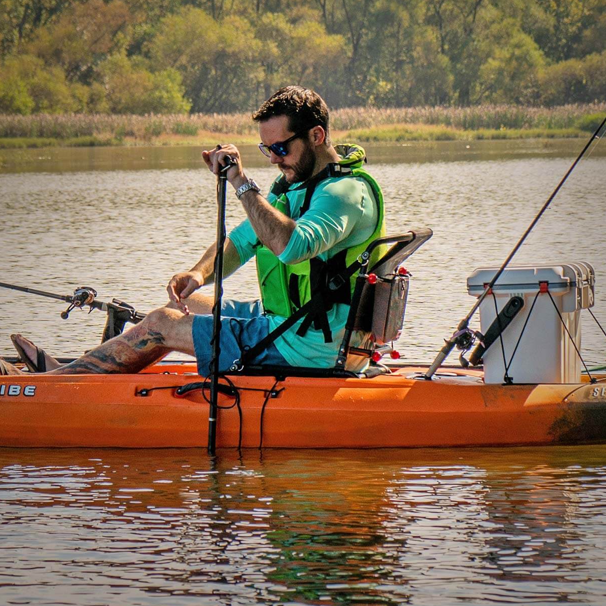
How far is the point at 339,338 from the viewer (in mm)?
10400

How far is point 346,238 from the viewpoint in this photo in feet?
32.9

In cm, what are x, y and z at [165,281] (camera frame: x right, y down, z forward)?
(-122, -19, 2455)

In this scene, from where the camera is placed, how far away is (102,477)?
10.5m

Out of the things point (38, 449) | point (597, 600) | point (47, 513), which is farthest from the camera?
point (38, 449)

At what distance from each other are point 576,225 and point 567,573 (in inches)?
1045

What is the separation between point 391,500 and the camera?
9.73 metres

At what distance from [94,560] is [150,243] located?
2318cm

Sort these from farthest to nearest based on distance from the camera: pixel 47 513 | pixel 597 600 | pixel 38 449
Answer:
pixel 38 449 > pixel 47 513 > pixel 597 600

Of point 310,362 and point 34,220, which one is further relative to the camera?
point 34,220

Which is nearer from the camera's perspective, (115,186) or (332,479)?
(332,479)

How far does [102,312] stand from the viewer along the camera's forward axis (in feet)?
67.8

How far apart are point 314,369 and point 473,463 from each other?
0.71 meters

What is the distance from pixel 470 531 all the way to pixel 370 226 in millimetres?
1541

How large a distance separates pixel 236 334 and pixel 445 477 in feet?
3.23

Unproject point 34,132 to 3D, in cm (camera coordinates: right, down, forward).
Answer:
(-775, -494, 7980)

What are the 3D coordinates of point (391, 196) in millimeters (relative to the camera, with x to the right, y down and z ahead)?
(1411, -1701, 44353)

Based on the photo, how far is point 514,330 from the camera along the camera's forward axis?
10.6 m

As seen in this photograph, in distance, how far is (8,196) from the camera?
46.5m

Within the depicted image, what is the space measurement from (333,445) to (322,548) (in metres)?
2.39

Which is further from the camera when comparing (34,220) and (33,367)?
(34,220)

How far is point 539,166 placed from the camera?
57631 millimetres

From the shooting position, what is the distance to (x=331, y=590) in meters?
7.70
